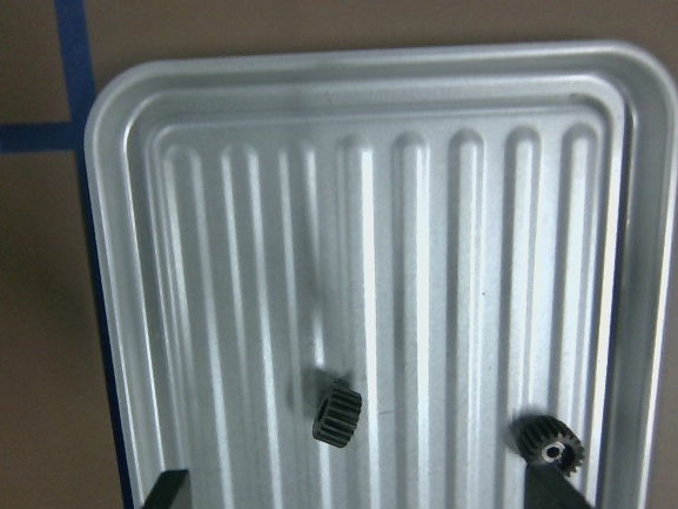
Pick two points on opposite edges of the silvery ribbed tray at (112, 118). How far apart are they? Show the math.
Physical size ≈ 20.3 cm
Edge pixels: (108, 316), (664, 300)
Size in pixels = sqrt((664 - 108)^2 + (316 - 300)^2) = 556 px
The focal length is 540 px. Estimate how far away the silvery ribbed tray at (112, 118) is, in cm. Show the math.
Distance = focal length * physical size / size in pixels = 540 * 20.3 / 556 = 19.7 cm
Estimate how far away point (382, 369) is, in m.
0.211
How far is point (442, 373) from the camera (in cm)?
21.1
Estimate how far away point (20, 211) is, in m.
0.196
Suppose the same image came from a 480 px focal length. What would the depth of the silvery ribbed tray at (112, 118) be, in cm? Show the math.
Distance = focal length * physical size / size in pixels = 480 * 20.3 / 556 = 17.5 cm
